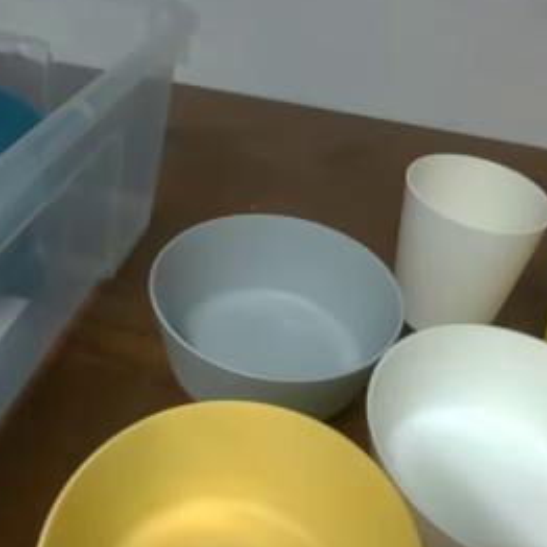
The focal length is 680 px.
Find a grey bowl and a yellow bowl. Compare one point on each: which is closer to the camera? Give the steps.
Grey bowl: at (274, 295), depth ≈ 38.0 cm
Yellow bowl: at (228, 487), depth ≈ 26.2 cm
Compare the depths: 26.2 < 38.0
Answer: yellow bowl
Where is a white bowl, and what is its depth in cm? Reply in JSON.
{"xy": [502, 420], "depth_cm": 31.8}
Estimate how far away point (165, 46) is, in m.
0.332
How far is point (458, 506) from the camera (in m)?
0.285
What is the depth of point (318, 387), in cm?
27.6
